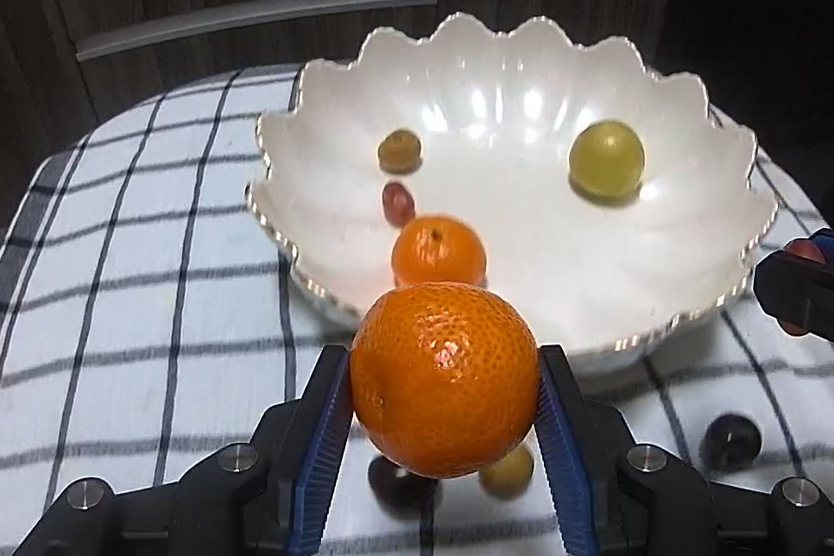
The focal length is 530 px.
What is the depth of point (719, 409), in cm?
22.6
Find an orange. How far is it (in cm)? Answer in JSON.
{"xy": [445, 359], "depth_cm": 10.0}
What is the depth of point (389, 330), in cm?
10.7
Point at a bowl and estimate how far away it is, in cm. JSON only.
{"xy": [603, 281], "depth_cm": 27.9}
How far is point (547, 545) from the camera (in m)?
0.19
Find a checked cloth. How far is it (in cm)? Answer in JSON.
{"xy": [142, 324], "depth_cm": 25.7}
